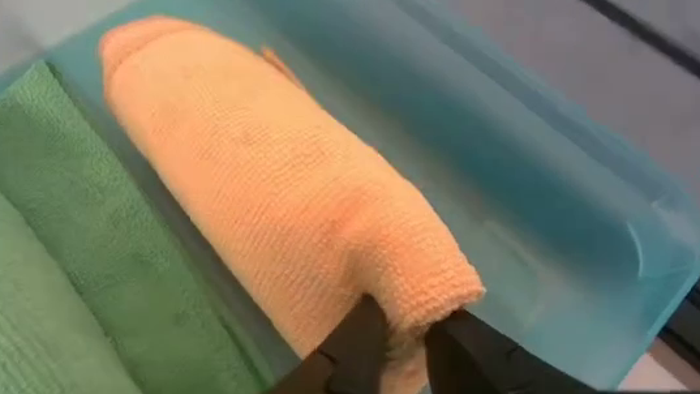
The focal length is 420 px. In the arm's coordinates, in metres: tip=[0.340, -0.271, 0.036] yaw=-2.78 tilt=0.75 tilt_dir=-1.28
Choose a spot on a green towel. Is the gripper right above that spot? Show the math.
Green towel: at (18, 300)
Going straight down, the gripper lands at: (400, 308)
Offset right in the picture ≈ -0.099 m
Offset up in the picture ≈ 0.000 m
Picture right, in the arm's axes = (cos(yaw), sin(yaw)) = (cos(-2.78), sin(-2.78)) = (-0.935, -0.354)
Picture up, in the arm's axes = (-sin(yaw), cos(yaw)) = (0.354, -0.935)
Move = offset right * picture right + offset up * picture up = -0.099 * (-0.935, -0.354) + 0.000 * (0.354, -0.935) = (0.093, 0.035) m
New position = tip + move = (0.340, -0.271) + (0.093, 0.035) = (0.433, -0.236) m
Length of the move = sqrt(0.093^2 + 0.035^2) = 0.099 m
Lined up (within 0.02 m)? 0.099 >= 0.02, so no
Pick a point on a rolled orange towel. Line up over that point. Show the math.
Rolled orange towel: at (278, 196)
Going straight down, the gripper lands at: (400, 308)
Offset right in the picture ≈ -0.034 m
Offset up in the picture ≈ 0.032 m
Picture right, in the arm's axes = (cos(yaw), sin(yaw)) = (cos(-2.78), sin(-2.78)) = (-0.935, -0.354)
Picture up, in the arm's axes = (-sin(yaw), cos(yaw)) = (0.354, -0.935)
Move = offset right * picture right + offset up * picture up = -0.034 * (-0.935, -0.354) + 0.032 * (0.354, -0.935) = (0.043, -0.018) m
New position = tip + move = (0.340, -0.271) + (0.043, -0.018) = (0.383, -0.289) m
Length of the move = sqrt(0.043^2 + (-0.018)^2) = 0.047 m
Lined up before moving (within 0.02 m)? 0.047 >= 0.02, so no
